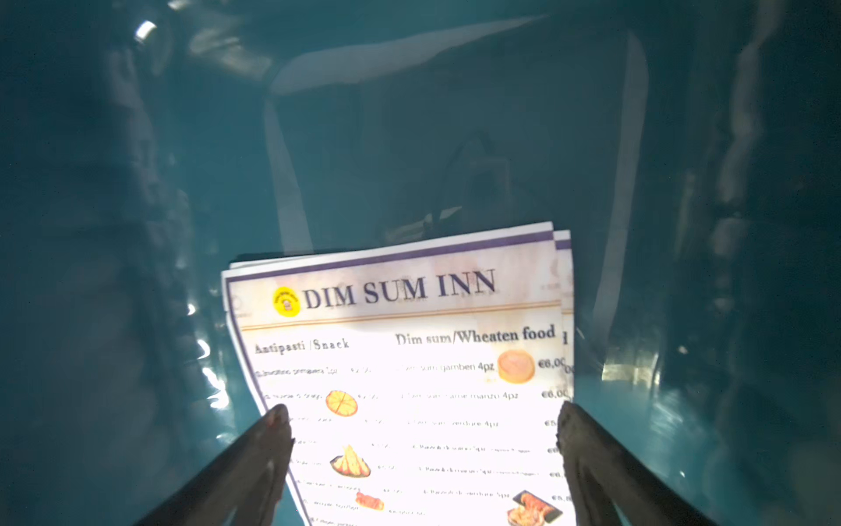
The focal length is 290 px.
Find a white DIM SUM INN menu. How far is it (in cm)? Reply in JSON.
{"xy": [410, 346], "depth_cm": 12.2}
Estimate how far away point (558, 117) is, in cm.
9.1
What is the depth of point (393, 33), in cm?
9.4
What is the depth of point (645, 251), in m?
0.099
